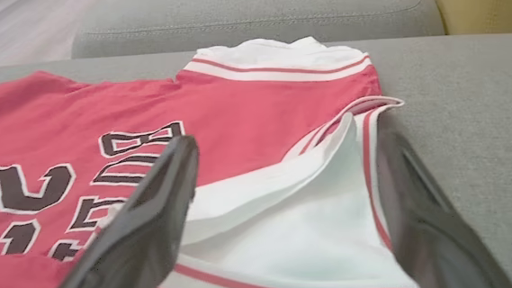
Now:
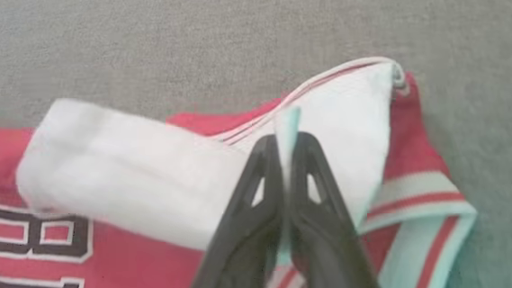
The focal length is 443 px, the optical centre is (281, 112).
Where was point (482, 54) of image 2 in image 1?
[431, 130]
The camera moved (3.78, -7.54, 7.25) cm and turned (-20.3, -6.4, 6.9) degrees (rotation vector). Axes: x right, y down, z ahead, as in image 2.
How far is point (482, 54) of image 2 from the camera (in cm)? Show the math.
Same point in image 1: (431, 130)
Lens distortion: small
With the camera's turn undone = (431, 130) rotated by (20.3, 6.4, -6.9) degrees = (491, -59)
Shift in y = -59 - 54 = -113 px
Pixels from centre = -59 - 112 = -171 px
Depth = (focal length * move down - pixels from centre * move ahead) / shift = (443 * (-7.54) - (-171) * 7.25) / (-113) = (-3340.22 - (-1239.75)) / (-113) = -2100.47 / (-113) = 18.6 cm
